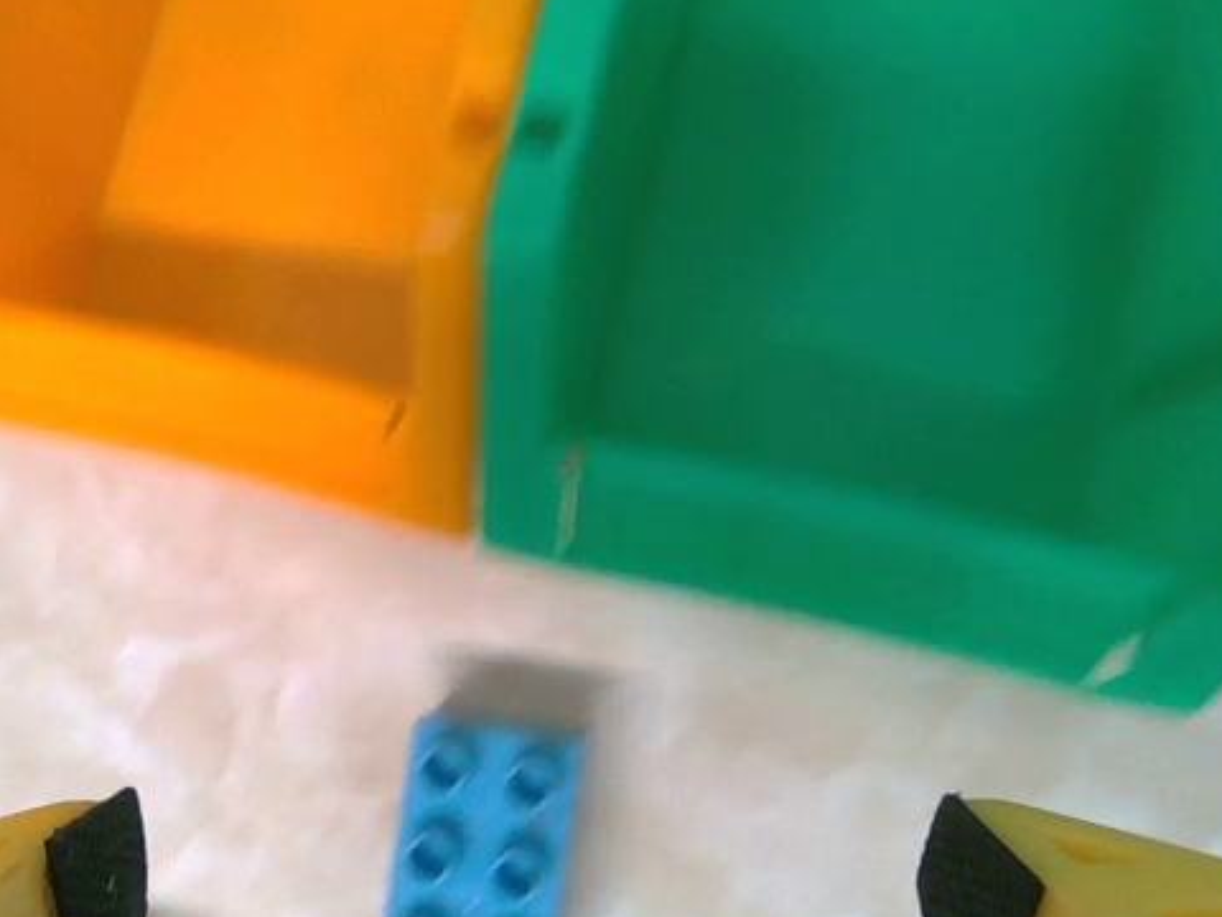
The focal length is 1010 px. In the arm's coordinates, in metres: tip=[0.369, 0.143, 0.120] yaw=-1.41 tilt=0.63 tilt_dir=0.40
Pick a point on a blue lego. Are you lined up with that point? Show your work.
Blue lego: at (487, 816)
Going straight down, the gripper lands at: (621, 736)
Error right in the image ≈ -0.023 m
Error up in the image ≈ -0.012 m
Image right, in the arm's axes = (cos(yaw), sin(yaw)) = (cos(-1.41), sin(-1.41)) = (0.160, -0.987)
Image up, in the arm's axes = (-sin(yaw), cos(yaw)) = (0.987, 0.160)
Move = error right × image right + error up × image up = -0.023 × (0.160, -0.987) + (-0.012) × (0.987, 0.160) = (-0.016, 0.021) m
Goal = tip + move = (0.369, 0.143) + (-0.016, 0.021) = (0.353, 0.164) m
Distance to move = √((-0.016)² + 0.021²) = 0.026 m
Lined up (within 0.02 m)? 0.026 ≥ 0.02, so no
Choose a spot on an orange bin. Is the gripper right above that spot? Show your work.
Orange bin: at (126, 131)
Going straight down, the gripper lands at: (621, 736)
Error right in the image ≈ -0.111 m
Error up in the image ≈ 0.135 m
Image right, in the arm's axes = (cos(yaw), sin(yaw)) = (cos(-1.41), sin(-1.41)) = (0.160, -0.987)
Image up, in the arm's axes = (-sin(yaw), cos(yaw)) = (0.987, 0.160)
Move = error right × image right + error up × image up = -0.111 × (0.160, -0.987) + 0.135 × (0.987, 0.160) = (0.115, 0.131) m
Goal = tip + move = (0.369, 0.143) + (0.115, 0.131) = (0.484, 0.274) m
Distance to move = √(0.115² + 0.131²) = 0.174 m
Lined up (within 0.02 m)? 0.174 ≥ 0.02, so no
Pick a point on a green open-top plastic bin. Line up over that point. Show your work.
Green open-top plastic bin: at (917, 212)
Going straight down, the gripper lands at: (621, 736)
Error right in the image ≈ 0.062 m
Error up in the image ≈ 0.103 m
Image right, in the arm's axes = (cos(yaw), sin(yaw)) = (cos(-1.41), sin(-1.41)) = (0.160, -0.987)
Image up, in the arm's axes = (-sin(yaw), cos(yaw)) = (0.987, 0.160)
Move = error right × image right + error up × image up = 0.062 × (0.160, -0.987) + 0.103 × (0.987, 0.160) = (0.112, -0.045) m
Goal = tip + move = (0.369, 0.143) + (0.112, -0.045) = (0.481, 0.098) m
Distance to move = √(0.112² + (-0.045)²) = 0.121 m
Lined up already (within 0.02 m)? 0.121 ≥ 0.02, so no
